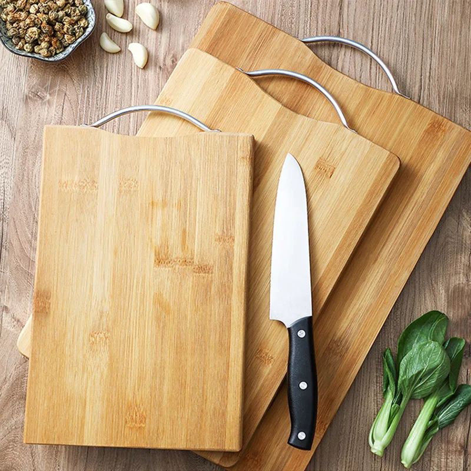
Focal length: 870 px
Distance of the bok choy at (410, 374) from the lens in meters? roughly 0.908 metres
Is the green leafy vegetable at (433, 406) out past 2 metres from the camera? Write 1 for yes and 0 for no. 0
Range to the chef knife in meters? roughly 0.887 metres
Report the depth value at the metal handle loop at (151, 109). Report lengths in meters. roughly 0.923 metres
